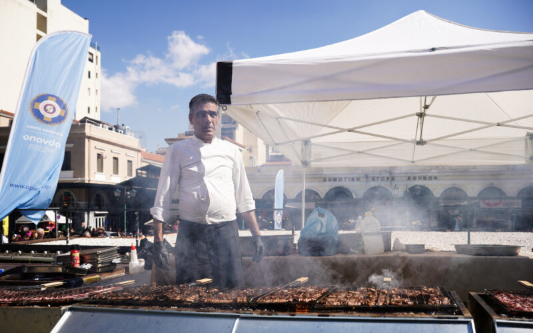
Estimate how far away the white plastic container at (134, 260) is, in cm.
382.6
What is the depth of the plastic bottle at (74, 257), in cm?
353.7
